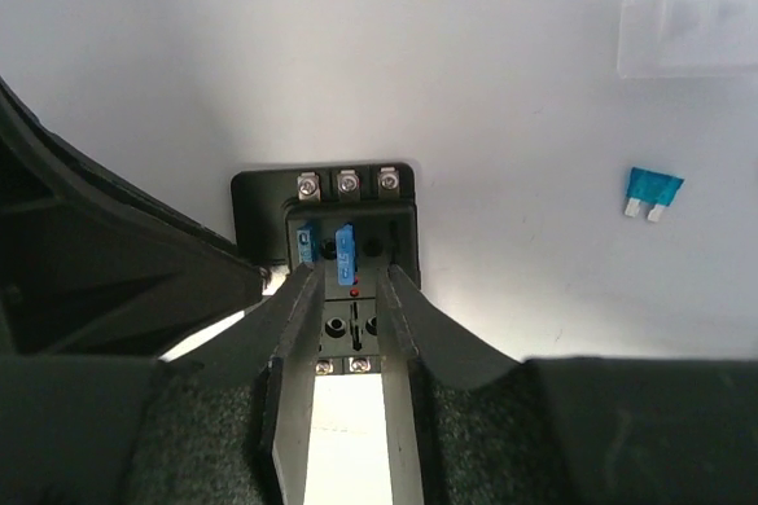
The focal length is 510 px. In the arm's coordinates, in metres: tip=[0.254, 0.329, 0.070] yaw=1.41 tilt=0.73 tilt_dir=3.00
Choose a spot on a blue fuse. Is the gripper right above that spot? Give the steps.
Blue fuse: pixel (649, 187)
Spot straight below the gripper: (344, 251)
Offset right in the picture ≈ 0.118 m
Offset up in the picture ≈ 0.020 m
Picture right, in the arm's axes = (cos(yaw), sin(yaw)) = (cos(1.41), sin(1.41)) = (0.160, 0.987)
Picture up, in the arm's axes = (-sin(yaw), cos(yaw)) = (-0.987, 0.160)
Move = offset right × picture right + offset up × picture up = 0.118 × (0.160, 0.987) + 0.020 × (-0.987, 0.160) = (-0.001, 0.120) m
Target = tip + move = (0.254, 0.329) + (-0.001, 0.120) = (0.253, 0.449) m
Length of the move = √((-0.001)² + 0.120²) = 0.120 m
Lined up (within 0.02 m)? 0.120 ≥ 0.02, so no
